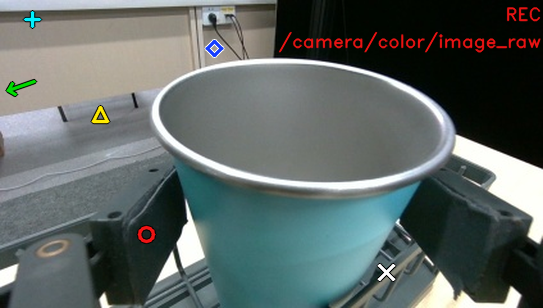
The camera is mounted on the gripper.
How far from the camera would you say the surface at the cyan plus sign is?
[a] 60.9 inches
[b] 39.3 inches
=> b
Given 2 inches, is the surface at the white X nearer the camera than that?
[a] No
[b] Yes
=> a
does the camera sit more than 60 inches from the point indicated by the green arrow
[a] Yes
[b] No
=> b
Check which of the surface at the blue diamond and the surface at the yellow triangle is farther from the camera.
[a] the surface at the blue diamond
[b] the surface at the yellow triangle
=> b
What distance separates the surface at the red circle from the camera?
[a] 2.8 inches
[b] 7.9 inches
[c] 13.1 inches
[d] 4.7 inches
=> a
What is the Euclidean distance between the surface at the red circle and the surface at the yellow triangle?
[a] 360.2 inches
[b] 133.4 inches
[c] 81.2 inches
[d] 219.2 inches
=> c
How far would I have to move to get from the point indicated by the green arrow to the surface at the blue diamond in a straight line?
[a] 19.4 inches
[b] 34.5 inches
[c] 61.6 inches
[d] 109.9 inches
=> b
